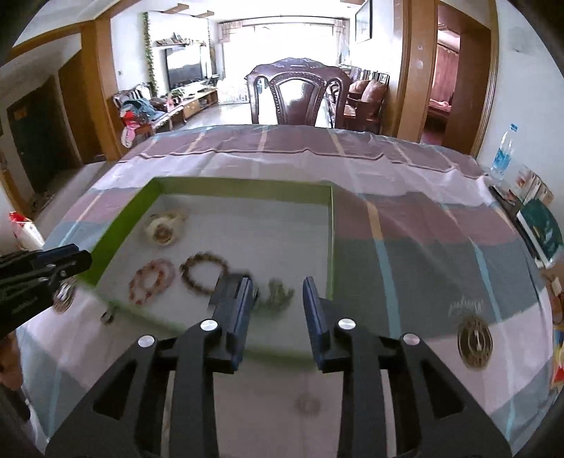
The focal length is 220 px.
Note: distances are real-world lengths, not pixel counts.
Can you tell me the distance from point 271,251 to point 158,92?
4.119 meters

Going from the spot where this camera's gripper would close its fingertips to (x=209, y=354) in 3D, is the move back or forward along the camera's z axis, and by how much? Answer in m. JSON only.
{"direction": "back", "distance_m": 0.065}

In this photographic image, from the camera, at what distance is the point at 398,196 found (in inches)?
14.33

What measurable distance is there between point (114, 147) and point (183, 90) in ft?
5.896

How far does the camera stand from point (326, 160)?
46.7 centimetres

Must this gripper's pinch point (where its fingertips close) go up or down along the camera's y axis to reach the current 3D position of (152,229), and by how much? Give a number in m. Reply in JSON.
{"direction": "up", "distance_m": 0.036}

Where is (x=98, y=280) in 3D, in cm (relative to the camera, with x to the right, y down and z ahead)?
(-23.0, 6.5, 20.0)

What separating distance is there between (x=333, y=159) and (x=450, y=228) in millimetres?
294

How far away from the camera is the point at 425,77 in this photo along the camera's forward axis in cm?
127.6

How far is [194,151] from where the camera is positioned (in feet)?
1.733

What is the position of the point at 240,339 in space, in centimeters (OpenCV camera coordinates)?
(-1.5, 4.3, 7.6)

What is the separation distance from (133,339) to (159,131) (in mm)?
3486

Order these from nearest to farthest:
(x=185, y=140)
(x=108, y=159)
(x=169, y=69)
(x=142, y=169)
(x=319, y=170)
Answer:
(x=319, y=170)
(x=142, y=169)
(x=185, y=140)
(x=108, y=159)
(x=169, y=69)

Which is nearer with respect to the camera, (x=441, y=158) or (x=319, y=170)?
(x=319, y=170)

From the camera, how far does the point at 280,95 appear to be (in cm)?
82.3

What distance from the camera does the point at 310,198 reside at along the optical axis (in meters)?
0.282

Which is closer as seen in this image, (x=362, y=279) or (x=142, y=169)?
(x=362, y=279)

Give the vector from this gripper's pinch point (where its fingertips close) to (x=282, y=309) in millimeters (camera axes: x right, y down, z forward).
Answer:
(3, 50, 95)

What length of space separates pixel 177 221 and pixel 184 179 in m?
0.063

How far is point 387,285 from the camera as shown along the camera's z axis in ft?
0.787

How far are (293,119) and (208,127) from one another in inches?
15.70

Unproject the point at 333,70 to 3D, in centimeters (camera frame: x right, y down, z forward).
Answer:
(23.2, -66.7, 71.3)

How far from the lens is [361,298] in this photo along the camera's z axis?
231 mm

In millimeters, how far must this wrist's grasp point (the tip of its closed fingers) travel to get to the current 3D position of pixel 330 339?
62

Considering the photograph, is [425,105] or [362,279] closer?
[362,279]

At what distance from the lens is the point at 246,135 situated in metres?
0.584

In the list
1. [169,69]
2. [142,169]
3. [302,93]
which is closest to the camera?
[142,169]
